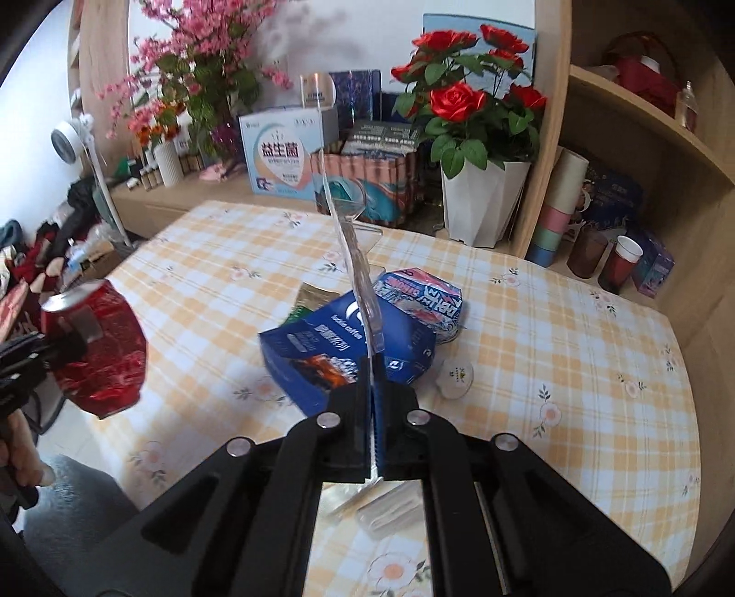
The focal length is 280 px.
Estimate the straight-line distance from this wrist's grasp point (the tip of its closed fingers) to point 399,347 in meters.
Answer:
0.154

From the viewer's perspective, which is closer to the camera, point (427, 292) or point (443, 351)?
point (443, 351)

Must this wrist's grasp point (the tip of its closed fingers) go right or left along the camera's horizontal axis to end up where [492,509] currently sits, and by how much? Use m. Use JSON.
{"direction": "right", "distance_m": 0.031}

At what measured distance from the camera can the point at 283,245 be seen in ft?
1.589

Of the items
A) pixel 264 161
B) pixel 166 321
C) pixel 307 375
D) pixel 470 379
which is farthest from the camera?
pixel 264 161

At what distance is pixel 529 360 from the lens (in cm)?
30.7

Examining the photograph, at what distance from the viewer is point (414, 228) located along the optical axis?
576 mm

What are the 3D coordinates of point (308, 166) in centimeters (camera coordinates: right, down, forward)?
(-14.4, -30.7, 62.1)

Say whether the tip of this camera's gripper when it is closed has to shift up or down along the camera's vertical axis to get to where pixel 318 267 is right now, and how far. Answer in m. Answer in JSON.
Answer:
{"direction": "up", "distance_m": 0.078}

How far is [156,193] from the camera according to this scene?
91.7 centimetres

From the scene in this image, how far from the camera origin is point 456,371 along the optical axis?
0.285 m

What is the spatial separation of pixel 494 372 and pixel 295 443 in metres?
0.290

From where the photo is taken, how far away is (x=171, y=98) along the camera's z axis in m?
0.542

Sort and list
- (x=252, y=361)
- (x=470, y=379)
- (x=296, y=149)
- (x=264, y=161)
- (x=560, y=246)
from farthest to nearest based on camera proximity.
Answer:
(x=264, y=161), (x=296, y=149), (x=560, y=246), (x=252, y=361), (x=470, y=379)

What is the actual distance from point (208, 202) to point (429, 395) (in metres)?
0.725

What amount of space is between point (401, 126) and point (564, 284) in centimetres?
48.9

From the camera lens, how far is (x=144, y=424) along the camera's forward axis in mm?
231

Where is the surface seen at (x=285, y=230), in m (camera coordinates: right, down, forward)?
(-0.160, -0.123, 0.525)

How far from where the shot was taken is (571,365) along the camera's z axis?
0.295 metres

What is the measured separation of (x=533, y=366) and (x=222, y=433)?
1.201ft

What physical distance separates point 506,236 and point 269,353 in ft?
1.654

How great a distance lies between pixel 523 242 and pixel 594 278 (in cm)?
22.0

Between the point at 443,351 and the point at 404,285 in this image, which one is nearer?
the point at 443,351

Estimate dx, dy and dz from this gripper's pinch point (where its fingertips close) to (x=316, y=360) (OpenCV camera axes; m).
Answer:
(-0.049, 0.025, 0.126)

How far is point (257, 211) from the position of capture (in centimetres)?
59.2

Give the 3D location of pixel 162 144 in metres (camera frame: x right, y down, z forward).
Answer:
(-0.839, -0.610, 0.801)

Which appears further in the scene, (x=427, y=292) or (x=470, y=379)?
(x=427, y=292)
